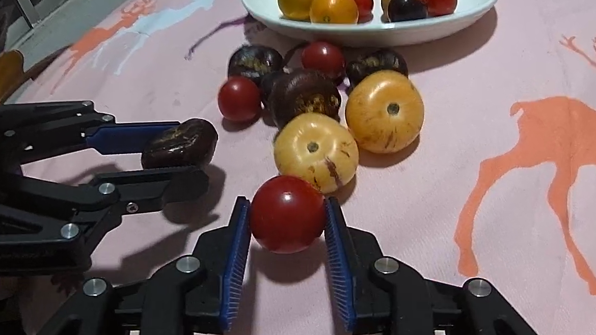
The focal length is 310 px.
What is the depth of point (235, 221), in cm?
10.4
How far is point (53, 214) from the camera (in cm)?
9.7
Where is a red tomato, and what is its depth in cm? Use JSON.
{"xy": [287, 211], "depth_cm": 10.9}
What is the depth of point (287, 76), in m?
0.176
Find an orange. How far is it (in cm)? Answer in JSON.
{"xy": [332, 6], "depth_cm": 21.7}
